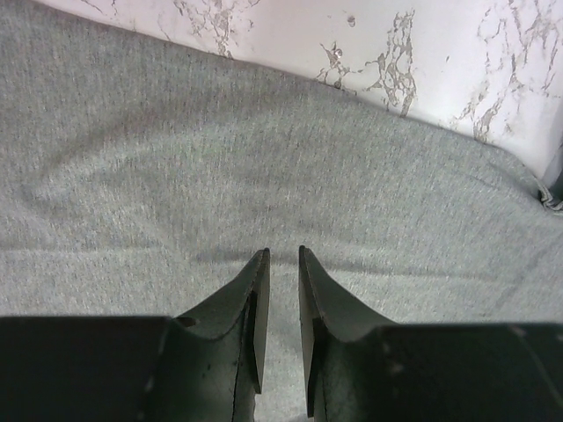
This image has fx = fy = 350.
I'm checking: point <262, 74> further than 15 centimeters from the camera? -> Yes.
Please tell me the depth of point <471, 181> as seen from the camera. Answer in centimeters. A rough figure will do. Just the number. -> 25
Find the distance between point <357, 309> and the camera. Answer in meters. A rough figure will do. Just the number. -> 0.08
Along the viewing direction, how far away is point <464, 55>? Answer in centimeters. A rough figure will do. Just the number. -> 21
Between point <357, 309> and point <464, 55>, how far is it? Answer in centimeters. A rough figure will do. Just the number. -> 20
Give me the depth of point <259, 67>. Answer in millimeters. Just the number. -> 192
